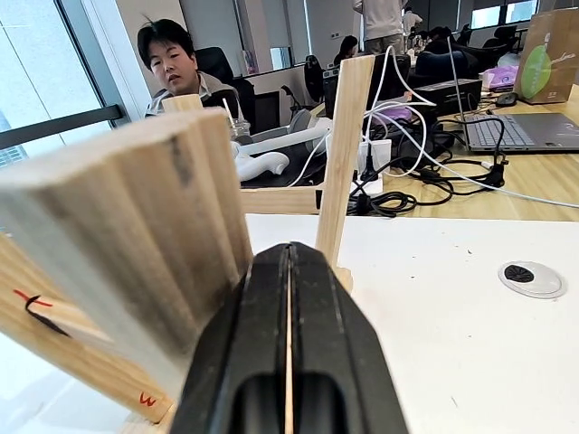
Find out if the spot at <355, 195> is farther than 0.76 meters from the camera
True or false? False.
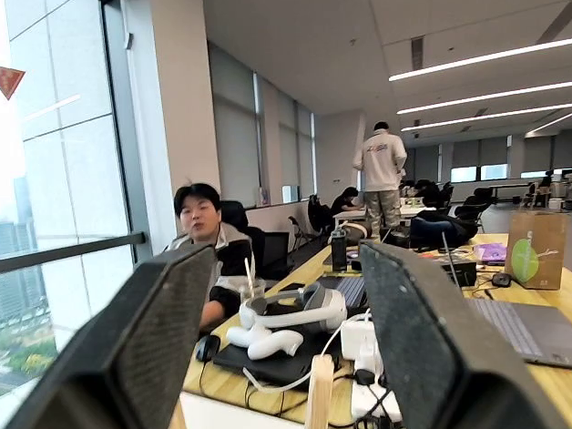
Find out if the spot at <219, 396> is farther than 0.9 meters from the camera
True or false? False.
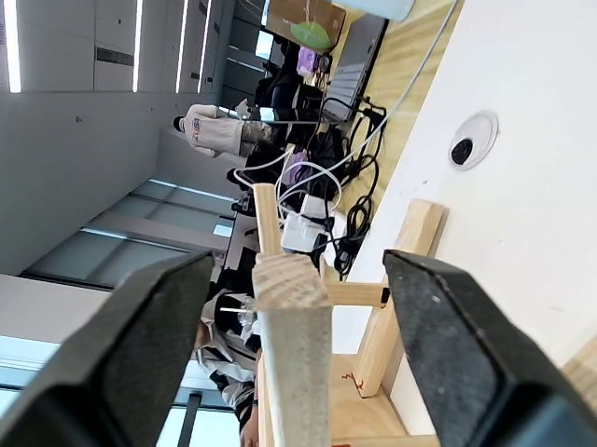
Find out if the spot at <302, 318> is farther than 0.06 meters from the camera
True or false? True.
